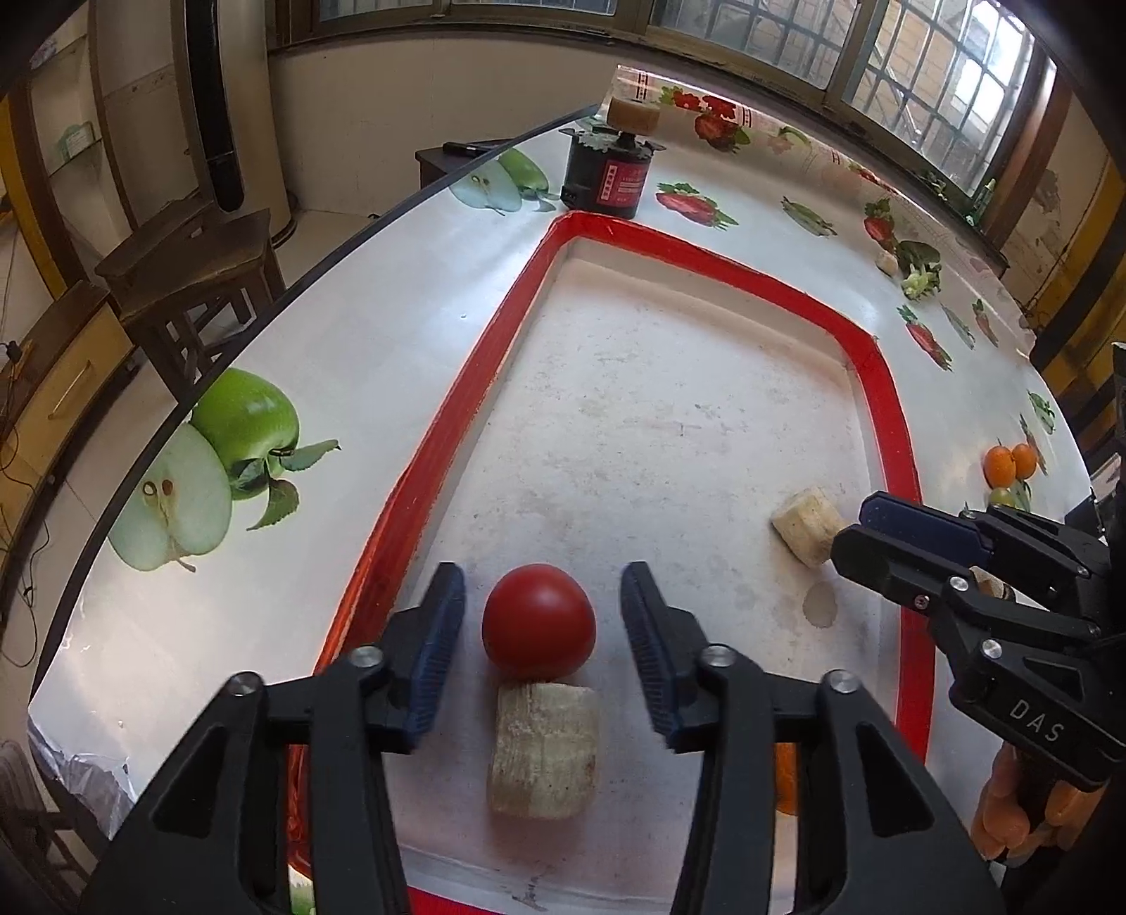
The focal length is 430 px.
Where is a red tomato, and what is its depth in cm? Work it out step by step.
Location: (537, 623)
Edge pixels: (482, 622), (595, 622)
Span in pixels = 595 - 482 = 113 px
Real span ≈ 3.0 cm
Depth = focal length * real span / span in pixels = 430 * 3.0 / 113 = 11.4 cm
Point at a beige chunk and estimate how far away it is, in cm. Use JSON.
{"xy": [541, 773], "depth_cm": 8.4}
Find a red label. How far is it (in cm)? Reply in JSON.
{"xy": [623, 179], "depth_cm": 24.6}
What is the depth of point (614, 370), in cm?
19.0
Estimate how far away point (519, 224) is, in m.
0.248
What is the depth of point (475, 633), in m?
0.126
